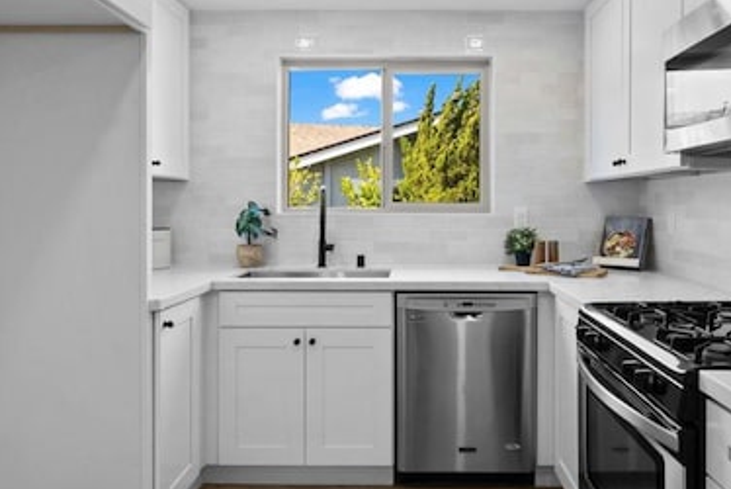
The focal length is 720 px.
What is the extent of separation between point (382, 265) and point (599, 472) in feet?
6.28

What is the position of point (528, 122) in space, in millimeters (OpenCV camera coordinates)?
(881, -659, 3775)

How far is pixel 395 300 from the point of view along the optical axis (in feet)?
10.4

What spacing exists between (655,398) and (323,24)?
9.15 feet

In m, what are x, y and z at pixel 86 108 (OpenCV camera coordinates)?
(-0.94, -0.46, 2.45)

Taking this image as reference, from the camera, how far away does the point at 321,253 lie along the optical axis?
3.73 m

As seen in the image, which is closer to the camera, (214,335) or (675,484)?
(675,484)

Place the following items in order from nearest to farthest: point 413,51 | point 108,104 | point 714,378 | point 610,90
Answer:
point 714,378 → point 108,104 → point 610,90 → point 413,51

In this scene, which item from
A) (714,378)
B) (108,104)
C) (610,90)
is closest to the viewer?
(714,378)

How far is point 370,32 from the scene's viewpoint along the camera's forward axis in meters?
3.77

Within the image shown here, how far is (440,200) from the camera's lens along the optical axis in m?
3.96

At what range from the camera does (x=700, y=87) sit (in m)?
2.08

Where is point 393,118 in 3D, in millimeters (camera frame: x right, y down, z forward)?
(160, -705, 3943)

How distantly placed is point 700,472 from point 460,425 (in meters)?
1.75

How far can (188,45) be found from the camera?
3.81m

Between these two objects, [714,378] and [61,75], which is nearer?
[714,378]

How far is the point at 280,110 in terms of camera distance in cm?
386

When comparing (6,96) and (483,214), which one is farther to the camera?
(483,214)

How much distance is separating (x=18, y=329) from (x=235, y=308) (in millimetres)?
919

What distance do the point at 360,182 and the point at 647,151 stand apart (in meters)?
1.70

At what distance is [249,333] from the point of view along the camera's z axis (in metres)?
3.20

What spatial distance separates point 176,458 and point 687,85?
2297mm

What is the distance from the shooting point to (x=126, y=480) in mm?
2538
